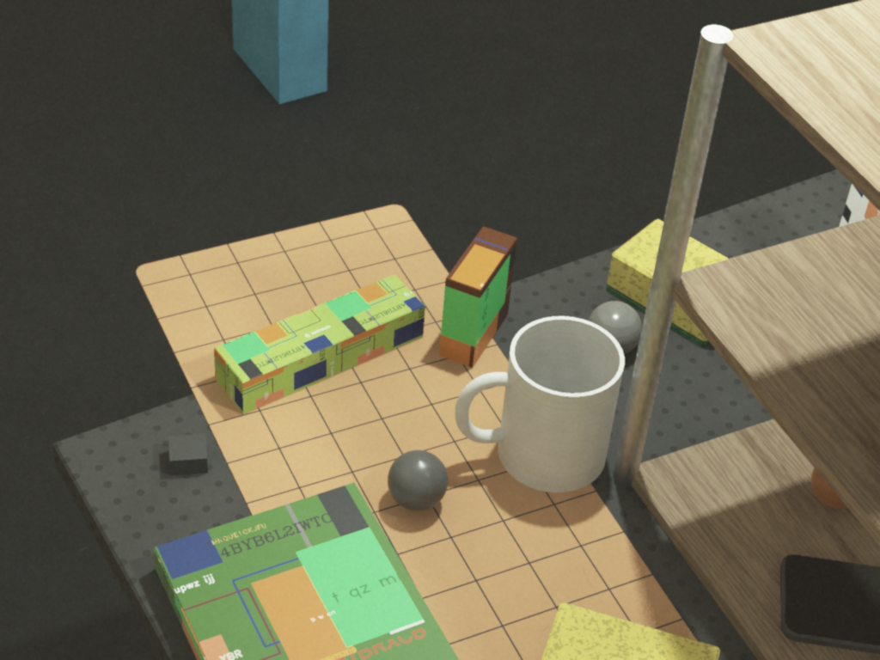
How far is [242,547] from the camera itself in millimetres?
1106

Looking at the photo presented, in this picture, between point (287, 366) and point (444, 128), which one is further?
point (444, 128)

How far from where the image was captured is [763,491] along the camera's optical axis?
1189mm

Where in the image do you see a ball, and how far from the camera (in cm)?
[619, 323], 126.6 cm

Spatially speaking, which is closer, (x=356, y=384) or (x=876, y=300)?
(x=876, y=300)

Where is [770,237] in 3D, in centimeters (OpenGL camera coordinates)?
(28.3, 7.9, -141.4)

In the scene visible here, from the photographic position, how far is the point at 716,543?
115.1 cm

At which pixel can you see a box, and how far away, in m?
[477,296], 1.225 m

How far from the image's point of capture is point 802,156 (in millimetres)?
2627

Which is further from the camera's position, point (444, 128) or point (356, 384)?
point (444, 128)

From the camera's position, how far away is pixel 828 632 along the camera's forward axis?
42.96 inches

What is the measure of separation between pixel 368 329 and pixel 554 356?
0.147 metres

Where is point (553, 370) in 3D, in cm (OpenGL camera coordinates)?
(8.3, -3.0, -121.1)

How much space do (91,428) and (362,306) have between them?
93.9 cm

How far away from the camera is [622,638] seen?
106.6cm

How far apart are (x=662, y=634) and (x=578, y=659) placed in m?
0.060

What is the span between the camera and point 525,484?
1.191 metres

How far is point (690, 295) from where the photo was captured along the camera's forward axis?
41.69 inches

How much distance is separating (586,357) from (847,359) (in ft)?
0.737
